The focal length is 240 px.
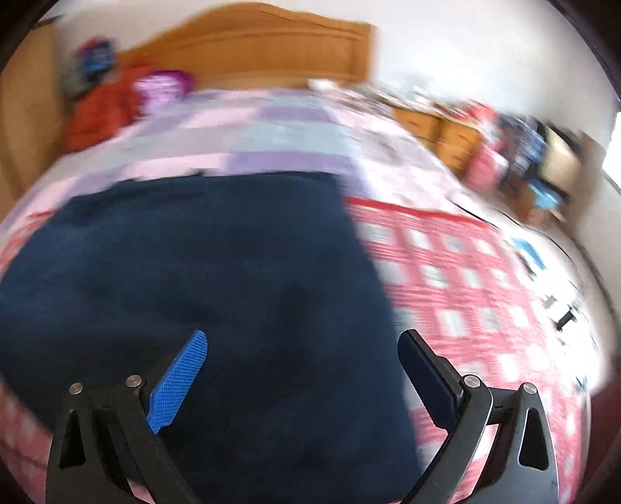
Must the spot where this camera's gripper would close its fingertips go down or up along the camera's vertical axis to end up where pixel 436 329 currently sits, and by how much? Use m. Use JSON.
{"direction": "down", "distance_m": 0.040}

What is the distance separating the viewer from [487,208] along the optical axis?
1492mm

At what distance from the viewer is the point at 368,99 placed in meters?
1.236

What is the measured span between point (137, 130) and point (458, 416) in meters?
1.355

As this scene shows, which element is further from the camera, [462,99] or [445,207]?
[462,99]

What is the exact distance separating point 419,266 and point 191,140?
0.756 meters

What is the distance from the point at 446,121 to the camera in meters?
1.321

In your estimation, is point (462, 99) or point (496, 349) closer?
point (496, 349)

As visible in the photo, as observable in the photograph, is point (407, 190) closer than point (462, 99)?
Yes

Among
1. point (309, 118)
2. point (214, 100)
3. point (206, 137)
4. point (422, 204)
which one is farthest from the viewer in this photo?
point (214, 100)

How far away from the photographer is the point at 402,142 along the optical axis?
2.472 feet

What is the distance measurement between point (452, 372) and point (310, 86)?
1857mm

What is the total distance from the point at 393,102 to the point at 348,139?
0.994 metres

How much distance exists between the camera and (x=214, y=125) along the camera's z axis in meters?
0.753

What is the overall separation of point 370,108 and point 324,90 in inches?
19.49

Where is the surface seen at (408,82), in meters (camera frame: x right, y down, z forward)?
(0.850, -1.464, 1.394)

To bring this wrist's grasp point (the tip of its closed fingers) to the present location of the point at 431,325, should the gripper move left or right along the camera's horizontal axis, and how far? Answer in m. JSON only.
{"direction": "right", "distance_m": 0.143}

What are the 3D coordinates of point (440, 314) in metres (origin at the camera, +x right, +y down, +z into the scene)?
(0.163, 0.062, 0.247)

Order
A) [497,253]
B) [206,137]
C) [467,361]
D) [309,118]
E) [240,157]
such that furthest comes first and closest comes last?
[309,118], [206,137], [240,157], [497,253], [467,361]

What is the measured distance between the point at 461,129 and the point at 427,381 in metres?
2.059

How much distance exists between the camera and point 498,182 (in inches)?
66.26

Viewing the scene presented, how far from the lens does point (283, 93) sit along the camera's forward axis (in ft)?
4.144

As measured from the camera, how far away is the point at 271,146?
593 mm

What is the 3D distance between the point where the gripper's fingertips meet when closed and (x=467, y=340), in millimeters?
218

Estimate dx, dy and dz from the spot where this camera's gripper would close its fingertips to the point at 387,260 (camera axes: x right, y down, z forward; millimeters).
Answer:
(112, -39, 180)

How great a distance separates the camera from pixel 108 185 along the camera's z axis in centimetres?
46.9

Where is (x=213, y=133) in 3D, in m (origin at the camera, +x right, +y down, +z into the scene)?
(-0.310, -0.442, 0.688)
